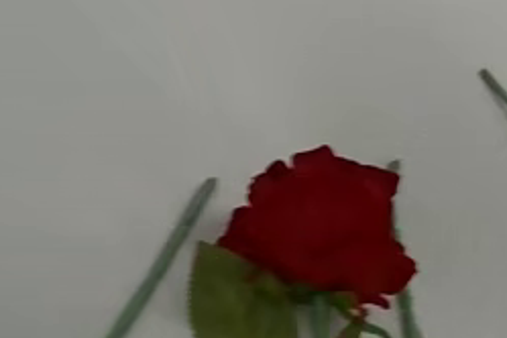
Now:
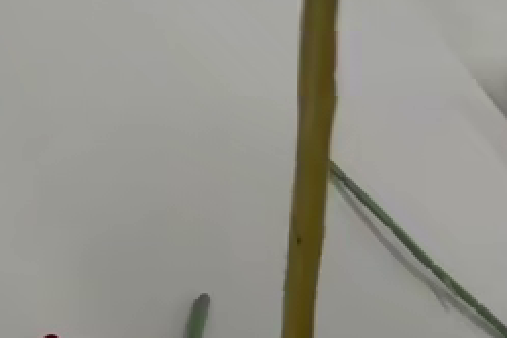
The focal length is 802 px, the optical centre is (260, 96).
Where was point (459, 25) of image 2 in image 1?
out of view
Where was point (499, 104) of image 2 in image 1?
out of view
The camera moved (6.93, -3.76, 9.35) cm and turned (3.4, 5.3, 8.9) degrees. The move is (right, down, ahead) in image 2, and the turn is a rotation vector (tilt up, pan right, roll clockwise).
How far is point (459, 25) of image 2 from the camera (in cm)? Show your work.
In image 1: out of view, so can't triangulate
Depth ≈ 68.6 cm
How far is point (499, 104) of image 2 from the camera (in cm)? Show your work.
In image 1: out of view, so can't triangulate
Depth ≈ 62.6 cm
